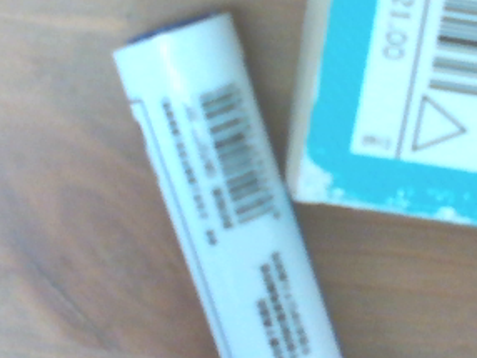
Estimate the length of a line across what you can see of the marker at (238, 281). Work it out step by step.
True size ≈ 1.6 cm
Endpoints: (199, 294), (310, 258)
Size in pixels = √((310 - 199)² + (294 - 258)²) = 117 px
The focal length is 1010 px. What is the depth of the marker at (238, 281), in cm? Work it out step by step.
Distance = focal length · true size / size in pixels = 1010 · 1.6 / 117 = 13.8 cm
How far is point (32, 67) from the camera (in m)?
0.145
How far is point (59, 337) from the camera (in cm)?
14.9
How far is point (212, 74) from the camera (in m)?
0.131
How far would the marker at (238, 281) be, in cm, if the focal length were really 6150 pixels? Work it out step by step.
Distance = focal length · true size / size in pixels = 6150 · 1.6 / 117 = 84.1 cm
